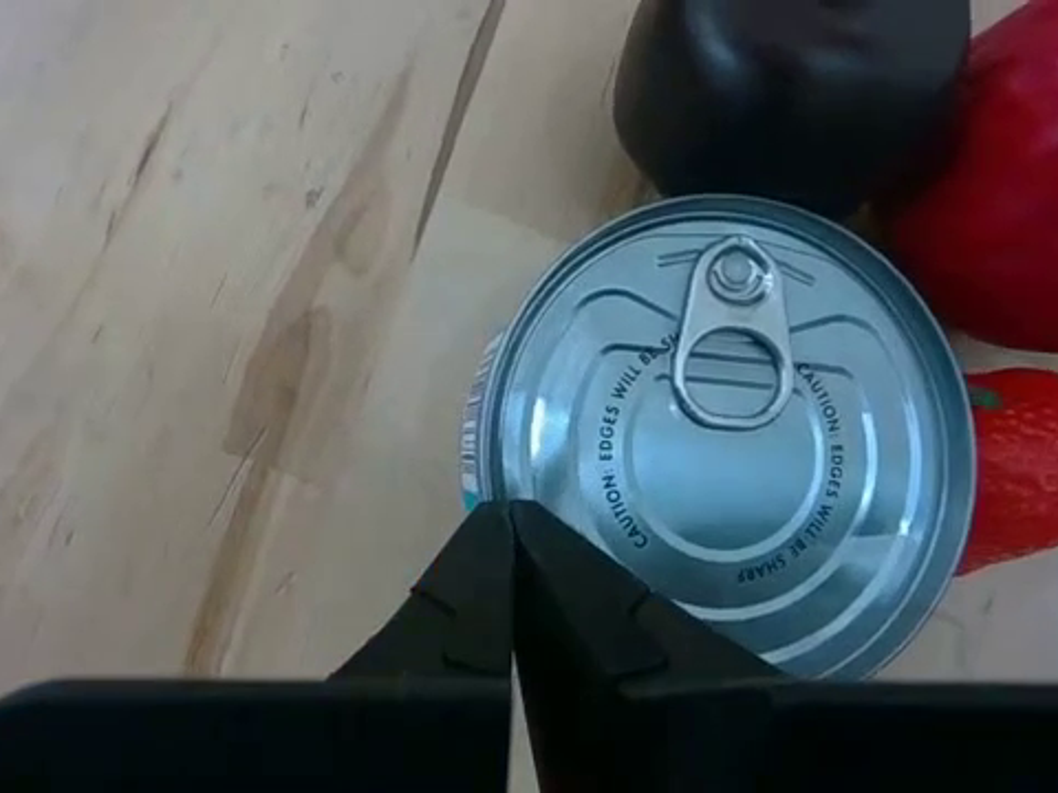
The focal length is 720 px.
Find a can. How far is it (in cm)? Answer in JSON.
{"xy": [719, 397], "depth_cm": 11.6}
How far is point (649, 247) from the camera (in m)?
0.116
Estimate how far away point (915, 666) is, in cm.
15.1
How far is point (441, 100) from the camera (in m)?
0.144
